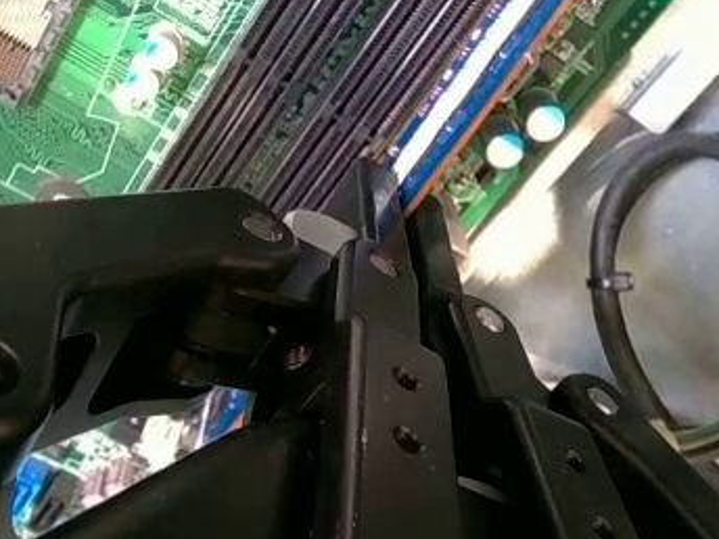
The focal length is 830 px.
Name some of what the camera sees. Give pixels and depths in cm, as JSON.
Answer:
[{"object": "ram", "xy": [498, 44], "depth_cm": 15.9}]

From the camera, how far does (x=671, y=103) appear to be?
0.18m

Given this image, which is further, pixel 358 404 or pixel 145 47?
pixel 145 47

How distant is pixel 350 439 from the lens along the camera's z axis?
3.12 inches

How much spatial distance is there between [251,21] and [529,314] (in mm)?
105

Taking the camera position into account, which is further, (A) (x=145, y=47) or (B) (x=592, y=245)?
(B) (x=592, y=245)

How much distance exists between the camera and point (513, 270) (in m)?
0.21

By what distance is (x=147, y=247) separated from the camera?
96mm

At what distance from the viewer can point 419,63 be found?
16.0cm

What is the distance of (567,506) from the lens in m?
0.08

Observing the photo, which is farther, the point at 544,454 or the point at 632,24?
the point at 632,24

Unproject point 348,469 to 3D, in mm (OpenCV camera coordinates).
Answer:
(-1, 18, 75)

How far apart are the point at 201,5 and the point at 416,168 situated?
0.05 m

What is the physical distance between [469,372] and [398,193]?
51 mm

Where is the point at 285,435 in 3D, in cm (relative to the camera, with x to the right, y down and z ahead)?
(-0.8, 1.7, 8.7)

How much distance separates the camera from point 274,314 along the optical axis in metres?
0.11

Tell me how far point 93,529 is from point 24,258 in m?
0.03

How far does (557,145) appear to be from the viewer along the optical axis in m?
0.18
